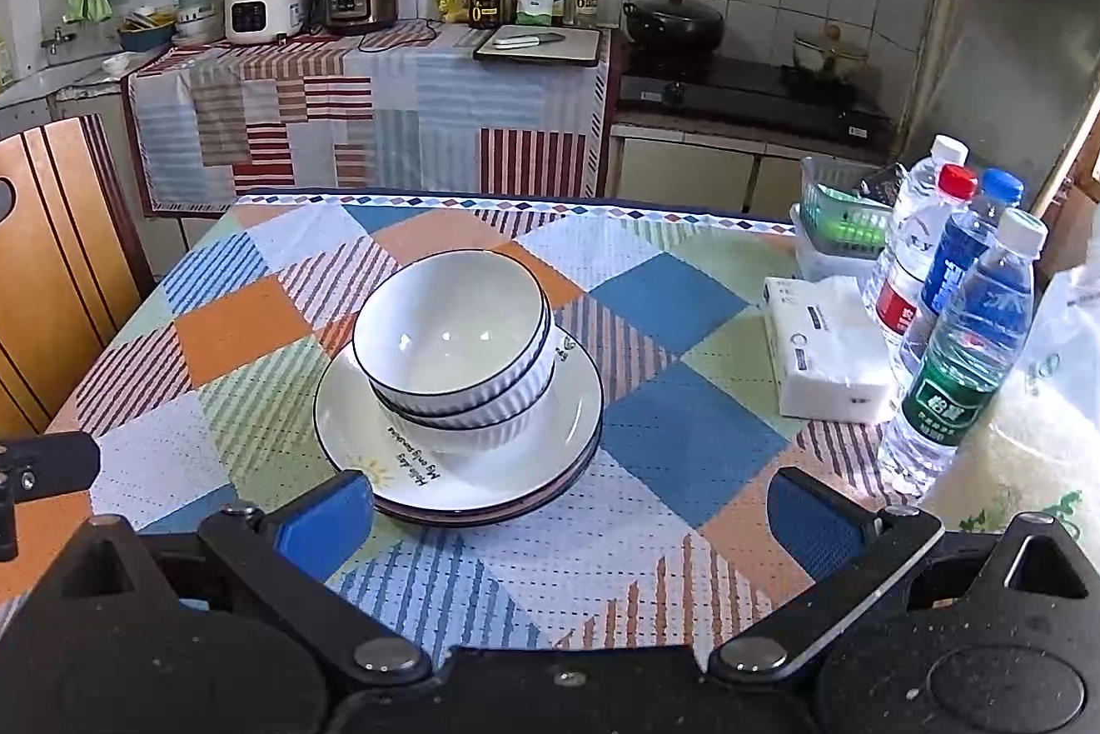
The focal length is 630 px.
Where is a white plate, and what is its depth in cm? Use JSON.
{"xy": [410, 476], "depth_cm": 37.9}
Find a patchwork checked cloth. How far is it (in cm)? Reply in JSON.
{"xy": [368, 112], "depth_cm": 135.3}
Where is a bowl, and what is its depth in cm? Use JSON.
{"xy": [451, 333], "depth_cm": 35.1}
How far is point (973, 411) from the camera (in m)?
0.356
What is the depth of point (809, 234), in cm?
59.3
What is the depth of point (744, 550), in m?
0.376
